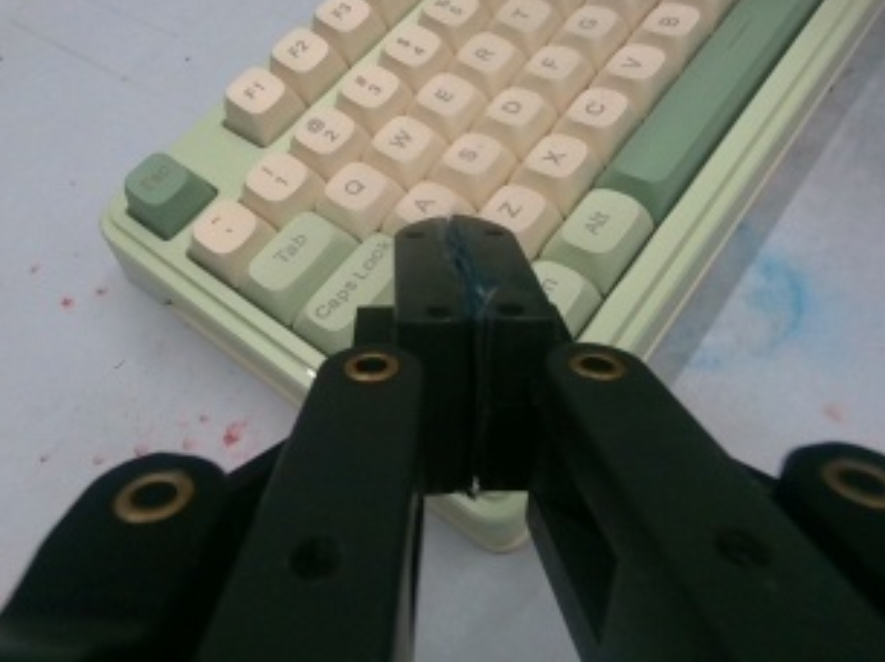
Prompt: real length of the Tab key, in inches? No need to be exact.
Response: 1

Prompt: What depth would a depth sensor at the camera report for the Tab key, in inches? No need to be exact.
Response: 6

